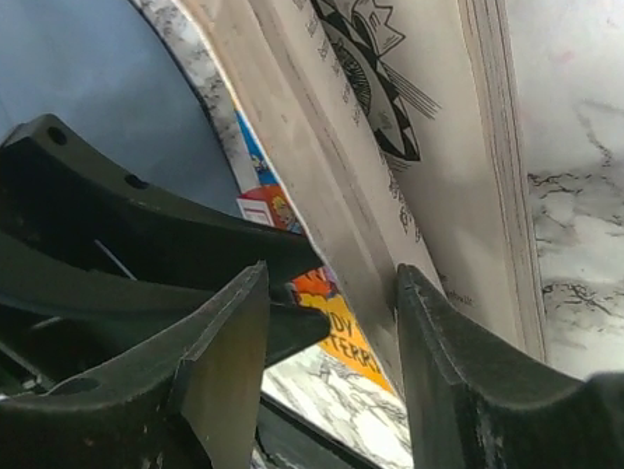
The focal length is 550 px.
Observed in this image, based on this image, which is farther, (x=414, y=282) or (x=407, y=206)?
(x=407, y=206)

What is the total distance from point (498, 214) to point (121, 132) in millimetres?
212

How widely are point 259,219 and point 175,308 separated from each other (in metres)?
0.116

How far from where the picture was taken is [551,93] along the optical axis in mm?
131

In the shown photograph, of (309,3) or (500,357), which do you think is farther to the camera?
(309,3)

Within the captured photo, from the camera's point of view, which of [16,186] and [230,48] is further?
[16,186]

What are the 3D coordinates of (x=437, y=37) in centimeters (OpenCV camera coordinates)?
(3.3, -5.1, 13.8)

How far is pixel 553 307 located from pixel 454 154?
58 millimetres

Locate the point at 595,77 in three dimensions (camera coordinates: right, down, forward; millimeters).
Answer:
(65, -36, 120)

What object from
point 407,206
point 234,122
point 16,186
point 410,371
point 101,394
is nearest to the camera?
point 101,394

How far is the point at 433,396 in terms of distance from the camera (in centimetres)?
7.8

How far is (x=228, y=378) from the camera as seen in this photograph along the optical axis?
10.2 cm

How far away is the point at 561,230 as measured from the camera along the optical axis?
0.149 meters

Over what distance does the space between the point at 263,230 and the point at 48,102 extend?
5.86 inches

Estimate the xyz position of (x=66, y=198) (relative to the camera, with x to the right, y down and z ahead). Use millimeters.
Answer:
(-91, -14, 209)

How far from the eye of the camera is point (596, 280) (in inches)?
5.83

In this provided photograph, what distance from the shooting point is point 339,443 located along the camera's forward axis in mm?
423

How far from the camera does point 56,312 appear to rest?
0.163m

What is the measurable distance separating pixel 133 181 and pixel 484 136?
0.138 meters

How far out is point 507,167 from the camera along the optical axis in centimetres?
14.9

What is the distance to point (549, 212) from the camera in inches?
5.90

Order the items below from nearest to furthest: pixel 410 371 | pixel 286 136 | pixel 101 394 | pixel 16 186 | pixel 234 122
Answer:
1. pixel 101 394
2. pixel 410 371
3. pixel 286 136
4. pixel 16 186
5. pixel 234 122

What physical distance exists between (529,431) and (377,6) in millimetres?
129
